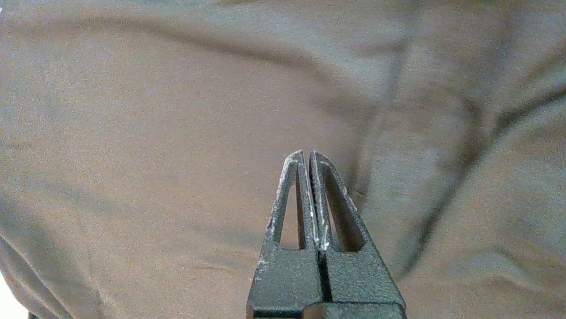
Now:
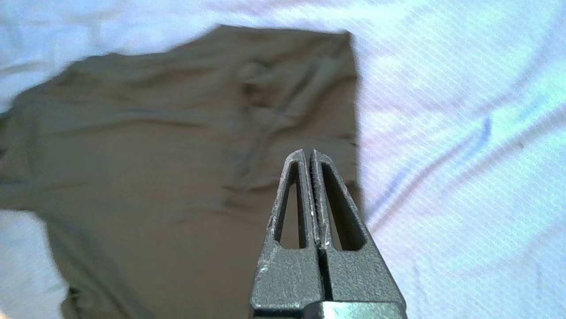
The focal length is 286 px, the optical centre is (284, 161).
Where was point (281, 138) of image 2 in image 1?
[538, 140]
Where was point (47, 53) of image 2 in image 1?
out of view
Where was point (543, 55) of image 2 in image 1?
out of view
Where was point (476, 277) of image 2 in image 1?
out of view
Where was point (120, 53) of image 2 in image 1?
out of view
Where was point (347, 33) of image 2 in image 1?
out of view
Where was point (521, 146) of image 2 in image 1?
out of view
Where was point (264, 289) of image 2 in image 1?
on the gripper
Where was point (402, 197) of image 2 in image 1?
out of view
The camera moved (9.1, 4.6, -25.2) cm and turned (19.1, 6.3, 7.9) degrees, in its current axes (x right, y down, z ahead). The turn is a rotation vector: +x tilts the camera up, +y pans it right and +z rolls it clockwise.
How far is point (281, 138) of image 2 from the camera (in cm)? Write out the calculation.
Match in image 1: (538, 140)
Lens distortion: small
Without the rotation = (538, 140) rotated by (-19.1, -6.3, -7.9) degrees = (491, 204)
Parallax in x = 491 − 281 = 210 px
Pixels from centre = 491 − 284 = 207 px
Depth = (focal length × move right − pixels from centre × move ahead) / parallax = (286 × 9.1 − 207 × (-25.2)) / 210 = (2602.6 − (-5216.4)) / 210 = 7819 / 210 = 37.2 cm
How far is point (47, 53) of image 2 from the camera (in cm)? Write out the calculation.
Match in image 1: out of view, so can't triangulate
Depth by eye ≈ 43.4 cm
